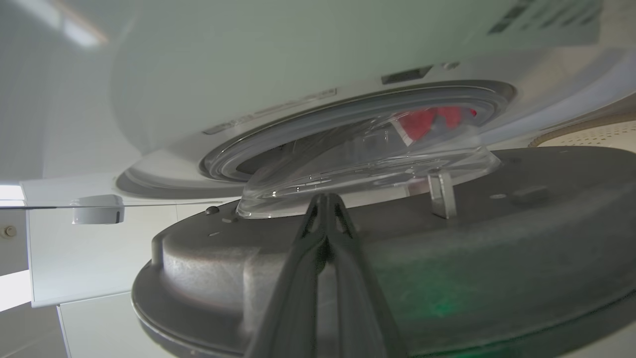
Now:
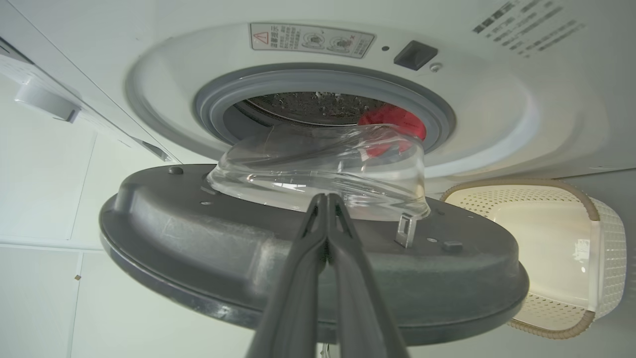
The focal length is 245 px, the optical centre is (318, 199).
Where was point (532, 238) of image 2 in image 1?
out of view
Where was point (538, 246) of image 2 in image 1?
out of view
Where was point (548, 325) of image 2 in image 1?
out of view
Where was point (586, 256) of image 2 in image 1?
out of view
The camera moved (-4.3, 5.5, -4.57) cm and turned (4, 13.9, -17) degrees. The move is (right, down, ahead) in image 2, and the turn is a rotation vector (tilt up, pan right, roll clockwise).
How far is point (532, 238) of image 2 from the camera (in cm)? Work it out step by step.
Match in image 1: out of view, so can't triangulate
Estimated depth ≈ 44.9 cm
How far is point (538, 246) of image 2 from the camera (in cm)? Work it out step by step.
Match in image 1: out of view, so can't triangulate
Estimated depth ≈ 44.0 cm
